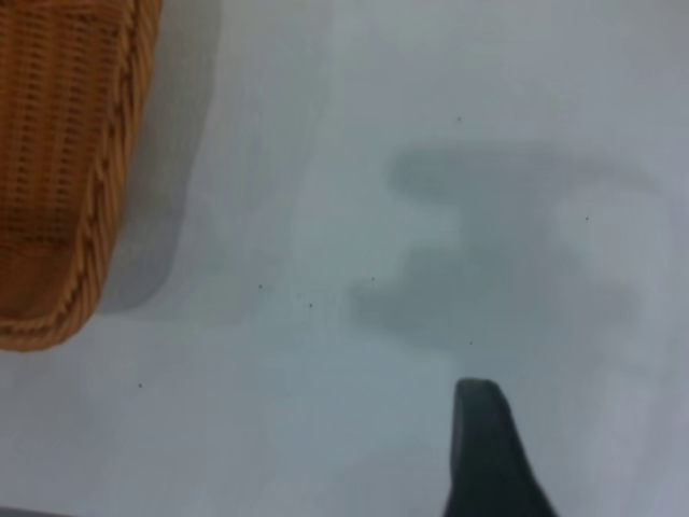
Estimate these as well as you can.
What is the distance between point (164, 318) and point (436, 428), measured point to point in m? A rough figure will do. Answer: Just about 0.17 m.
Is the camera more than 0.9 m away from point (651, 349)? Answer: no
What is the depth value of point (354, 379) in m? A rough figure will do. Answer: Depth: 0.38 m.
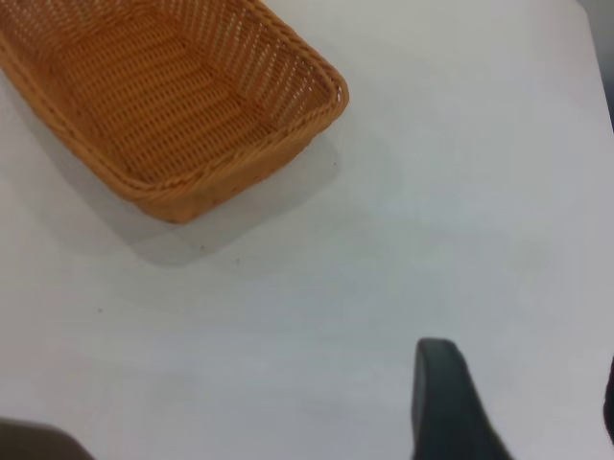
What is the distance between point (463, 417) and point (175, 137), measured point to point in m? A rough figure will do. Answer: Just about 0.45 m.
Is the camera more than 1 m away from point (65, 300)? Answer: no
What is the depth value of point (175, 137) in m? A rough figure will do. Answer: Depth: 0.51 m.
